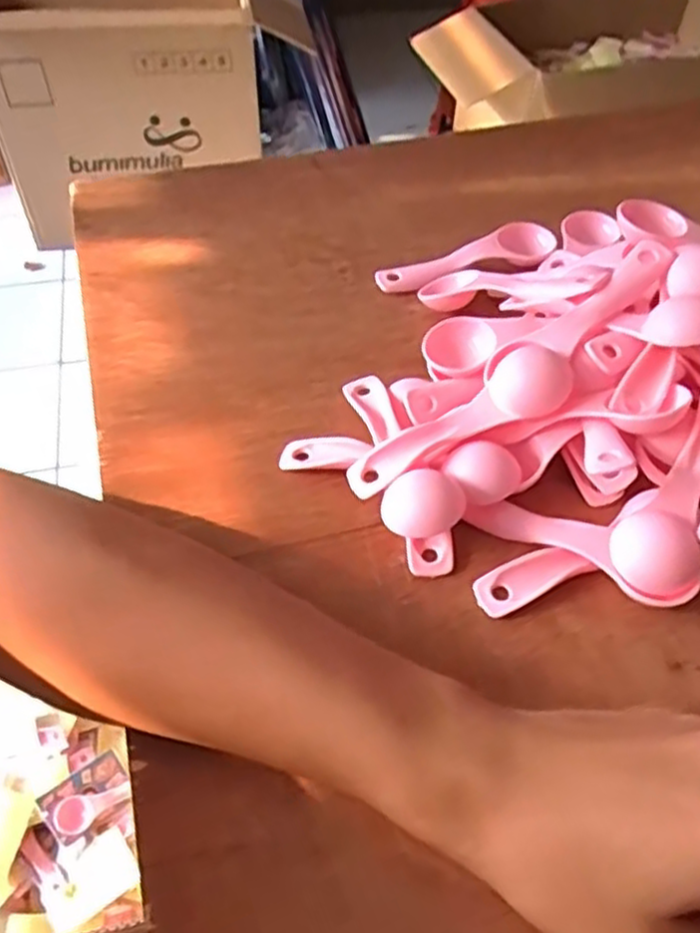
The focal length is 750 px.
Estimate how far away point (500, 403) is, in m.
0.34
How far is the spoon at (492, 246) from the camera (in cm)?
46.2
